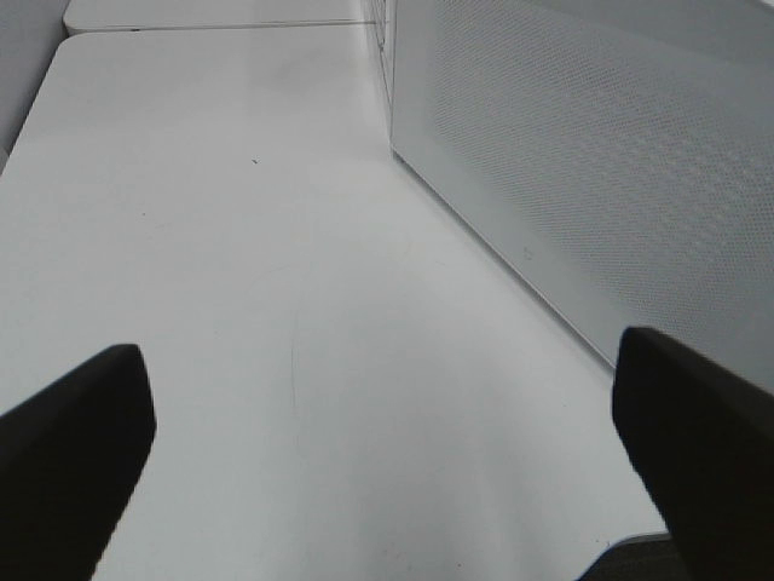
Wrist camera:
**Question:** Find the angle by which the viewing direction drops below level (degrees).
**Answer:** 53

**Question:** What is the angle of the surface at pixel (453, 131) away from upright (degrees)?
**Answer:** 1

